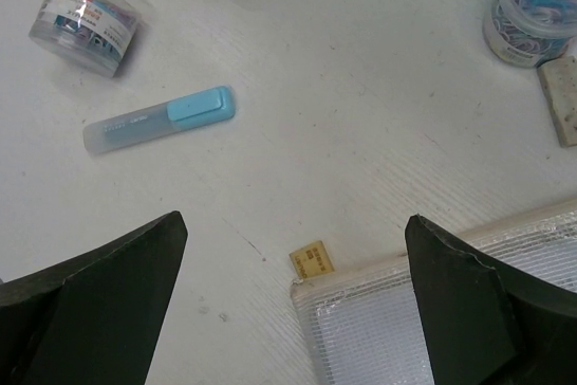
Operator: What does the blue highlighter at x=163, y=120 measure across (millimeters)?
Robot: Around 23 mm across.
Operator: how far away is the small clip box at x=81, y=12 from the eraser at x=571, y=99
(Unit: millimeters)
Robot: It's about 324 mm.
Operator: What's the physical length of the blue highlighter at x=163, y=120 (millimeters)?
Robot: About 120 mm, I think.
